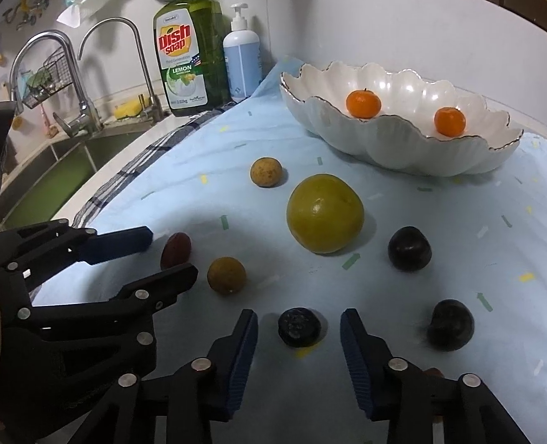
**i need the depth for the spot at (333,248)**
14.9 centimetres.

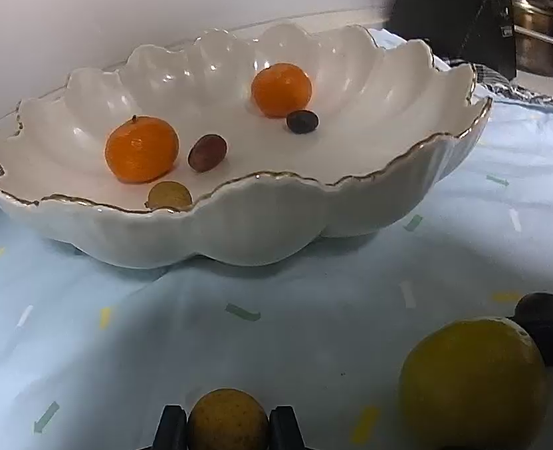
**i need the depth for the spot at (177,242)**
13.6 centimetres.

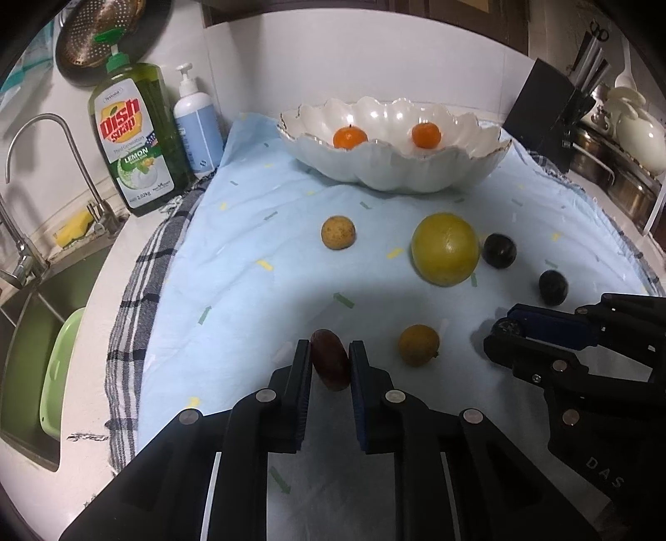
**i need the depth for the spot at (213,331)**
15.1 centimetres.

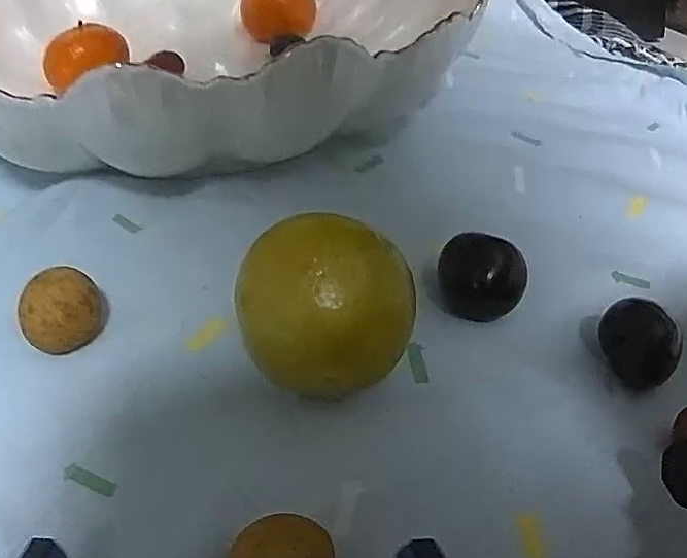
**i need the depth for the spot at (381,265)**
15.7 centimetres.

